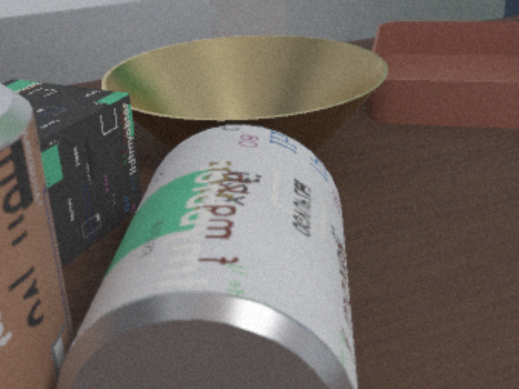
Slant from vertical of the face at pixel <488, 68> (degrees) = 90
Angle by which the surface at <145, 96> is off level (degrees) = 50
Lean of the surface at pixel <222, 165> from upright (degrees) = 88
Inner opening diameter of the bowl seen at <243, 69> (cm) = 15.8
